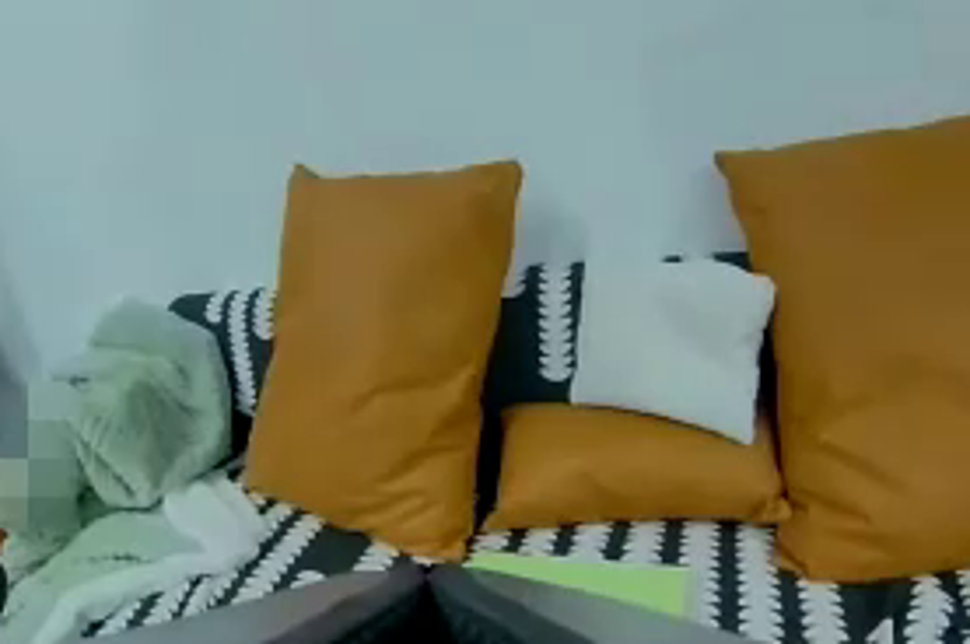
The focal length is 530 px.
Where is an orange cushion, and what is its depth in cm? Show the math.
Pixel: (390, 264)
Endpoints: (354, 529), (404, 176)
Apparent size = √((404 − 354)² + (529 − 176)²) = 357 px
Physical size ≈ 47.6 cm
Distance from the camera = focal length × physical size / apparent size = 530 × 47.6 / 357 = 70.7 cm
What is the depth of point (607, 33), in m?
0.631
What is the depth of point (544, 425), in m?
0.684
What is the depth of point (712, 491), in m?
0.546
